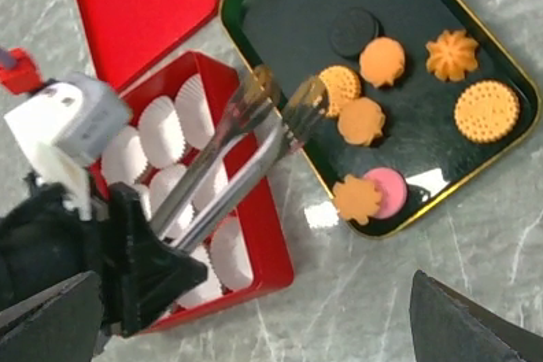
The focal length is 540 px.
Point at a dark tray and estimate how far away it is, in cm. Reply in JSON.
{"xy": [280, 10], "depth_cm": 54.8}
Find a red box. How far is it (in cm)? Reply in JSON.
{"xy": [258, 220], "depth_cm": 50.7}
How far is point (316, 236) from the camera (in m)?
0.52
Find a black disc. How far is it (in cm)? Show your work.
Location: (357, 28)
Opposite edges: (334, 50), (369, 12)
Span in pixels = √((369 − 334)² + (50 − 12)²) = 52 px
Physical span ≈ 4.6 cm
Distance from the camera = focal length × physical span ÷ span in pixels = 540 × 4.6 ÷ 52 = 47.8 cm
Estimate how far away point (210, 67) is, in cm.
53.6
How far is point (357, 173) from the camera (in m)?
0.49
